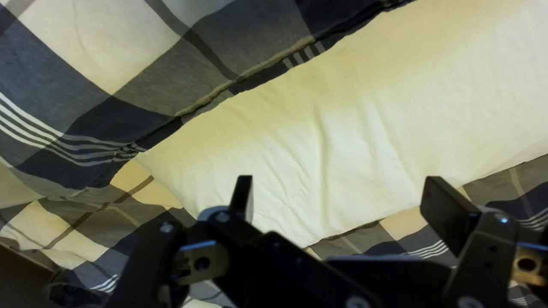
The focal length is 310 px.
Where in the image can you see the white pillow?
(342, 128)

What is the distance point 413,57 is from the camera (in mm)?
332

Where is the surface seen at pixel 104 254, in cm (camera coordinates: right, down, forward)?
(-33.7, 19.5, 61.6)

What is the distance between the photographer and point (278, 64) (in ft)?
0.899

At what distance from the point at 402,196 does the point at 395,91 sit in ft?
0.554

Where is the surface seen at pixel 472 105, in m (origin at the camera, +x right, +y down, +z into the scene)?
(0.223, -0.057, 0.357)

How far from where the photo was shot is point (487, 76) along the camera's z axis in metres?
0.338

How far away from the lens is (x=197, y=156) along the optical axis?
1.362 ft

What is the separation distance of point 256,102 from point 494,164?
320mm

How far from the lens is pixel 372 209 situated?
471 millimetres

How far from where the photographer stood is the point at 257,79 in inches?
11.18

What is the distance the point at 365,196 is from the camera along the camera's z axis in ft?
1.486

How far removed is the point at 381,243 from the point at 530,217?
0.260m

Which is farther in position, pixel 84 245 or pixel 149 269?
pixel 84 245

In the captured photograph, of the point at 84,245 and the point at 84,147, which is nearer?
the point at 84,147

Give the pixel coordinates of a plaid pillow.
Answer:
(107,64)

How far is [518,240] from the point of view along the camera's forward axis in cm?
10.5

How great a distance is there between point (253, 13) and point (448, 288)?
0.216 m

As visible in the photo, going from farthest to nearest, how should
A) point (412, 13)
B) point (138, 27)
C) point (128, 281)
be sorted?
point (412, 13)
point (138, 27)
point (128, 281)
